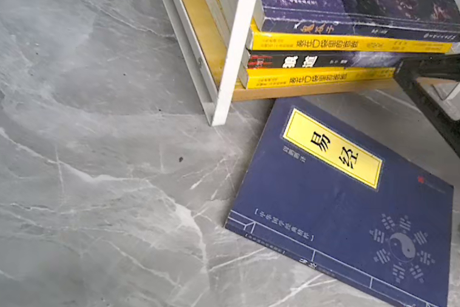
(1) Would the NumPy slice img[:, :img.shape[1] // 2] include the navy book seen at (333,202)?
[A] yes [B] no
Solution: [B]
(2) Of the two sideways gaps around the navy book, is the gap to the left border the smaller one?
[A] no [B] yes
Solution: [A]
